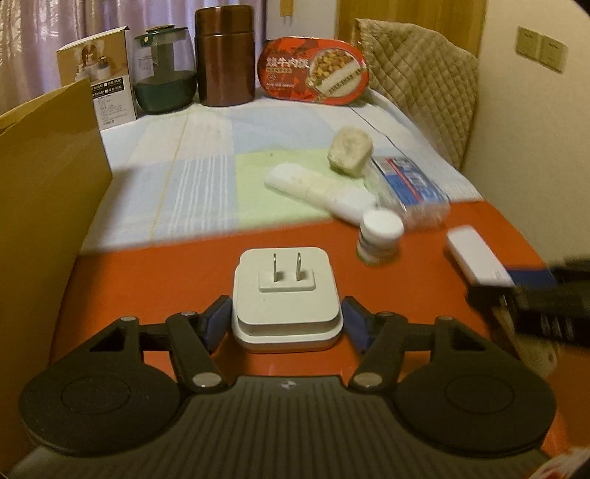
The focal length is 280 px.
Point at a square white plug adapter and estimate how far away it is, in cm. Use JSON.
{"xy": [286, 295], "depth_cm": 13.9}
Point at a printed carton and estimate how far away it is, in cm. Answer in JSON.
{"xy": [100, 92], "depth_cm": 34.6}
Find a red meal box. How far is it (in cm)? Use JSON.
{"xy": [313, 72], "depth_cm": 43.9}
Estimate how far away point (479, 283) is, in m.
0.160
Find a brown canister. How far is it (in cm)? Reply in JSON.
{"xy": [225, 55], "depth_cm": 39.3}
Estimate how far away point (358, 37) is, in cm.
47.1
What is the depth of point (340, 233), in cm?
22.4
